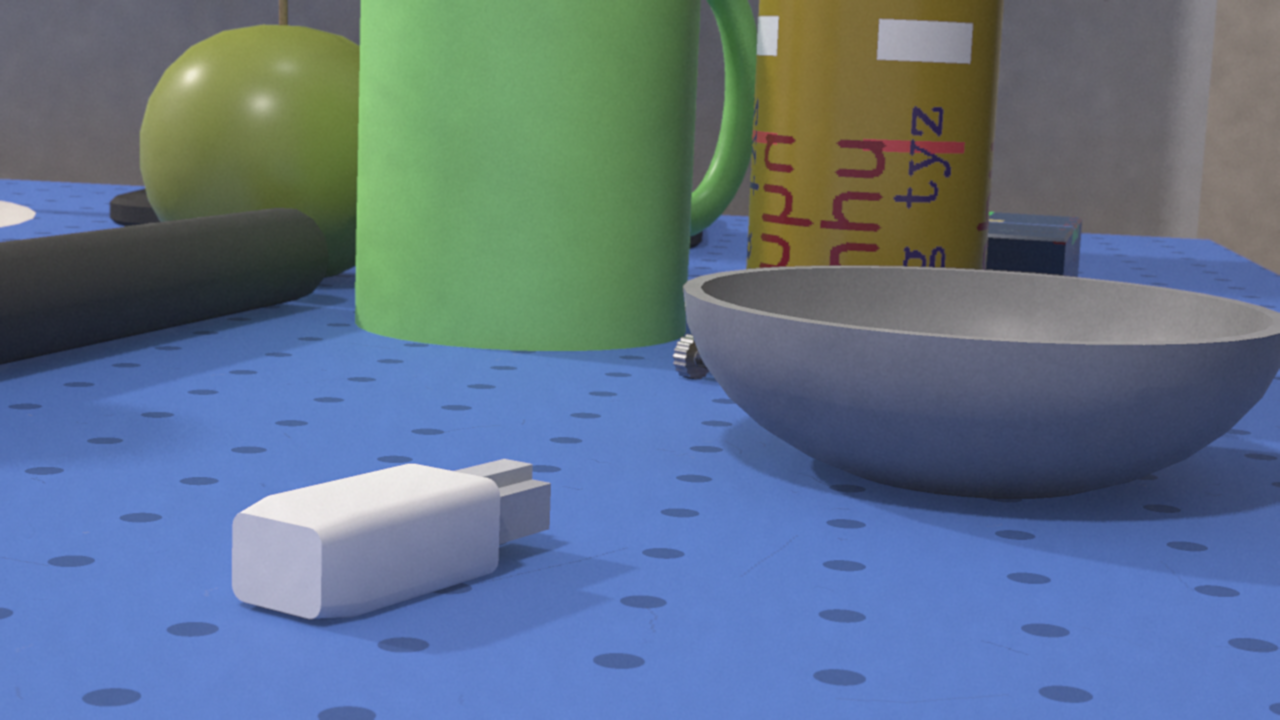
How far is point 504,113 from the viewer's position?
1.477ft

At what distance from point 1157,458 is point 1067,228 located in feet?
0.828

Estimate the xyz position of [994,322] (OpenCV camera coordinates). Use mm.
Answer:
(69, -7, 384)

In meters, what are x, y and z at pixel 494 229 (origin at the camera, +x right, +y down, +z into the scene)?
(-0.034, -0.030, 0.455)

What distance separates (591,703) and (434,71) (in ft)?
0.873

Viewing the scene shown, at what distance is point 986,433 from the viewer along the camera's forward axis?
29.7cm

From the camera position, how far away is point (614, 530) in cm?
29.0

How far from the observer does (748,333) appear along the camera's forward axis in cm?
31.0

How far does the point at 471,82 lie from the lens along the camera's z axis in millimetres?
451

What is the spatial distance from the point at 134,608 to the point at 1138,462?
0.156 metres

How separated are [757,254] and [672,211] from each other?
0.051m

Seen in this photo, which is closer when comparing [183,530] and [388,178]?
[183,530]

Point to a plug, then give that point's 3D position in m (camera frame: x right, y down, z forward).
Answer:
(382, 536), at (-0.031, 0.022, 0.240)

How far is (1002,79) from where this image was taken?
0.957m

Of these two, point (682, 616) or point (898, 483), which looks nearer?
point (682, 616)

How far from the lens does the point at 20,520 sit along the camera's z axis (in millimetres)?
281

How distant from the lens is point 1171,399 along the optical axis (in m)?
0.297

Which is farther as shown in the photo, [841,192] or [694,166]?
[694,166]
